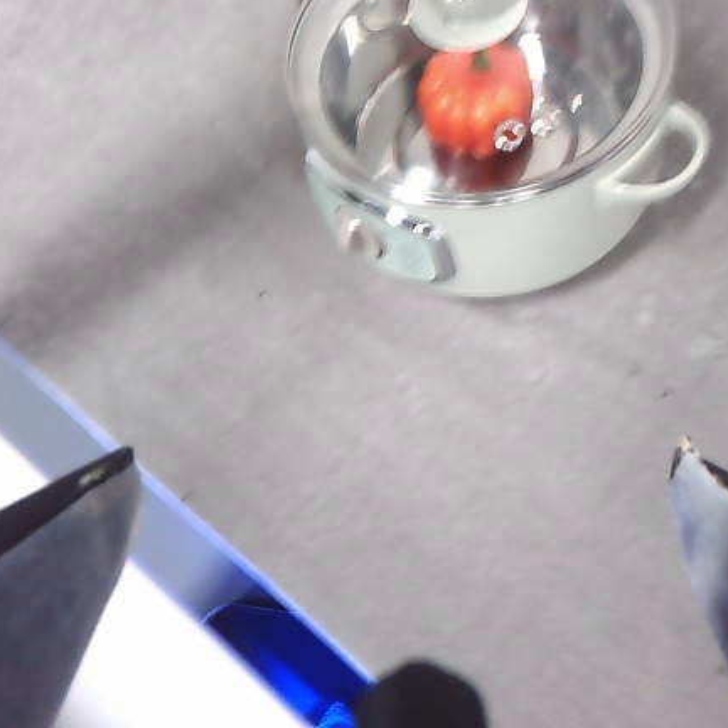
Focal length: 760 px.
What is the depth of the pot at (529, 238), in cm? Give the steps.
Physical size ≈ 23.6 cm
Edge pixels: (305, 157), (677, 44)
Size in the image = √((677 - 305)² + (157 - 44)²) = 389 px
Depth = focal length × physical size / size in the image = 760 × 23.6 / 389 = 46.1 cm
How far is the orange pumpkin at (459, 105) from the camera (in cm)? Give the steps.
Physical size ≈ 7.8 cm
Edge pixels: (419, 111), (531, 95)
Size in the image = √((531 - 419)² + (111 - 95)²) = 113 px
Depth = focal length × physical size / size in the image = 760 × 7.8 / 113 = 52.5 cm
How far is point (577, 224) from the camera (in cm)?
46.5
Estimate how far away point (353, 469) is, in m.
0.508
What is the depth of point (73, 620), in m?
0.106
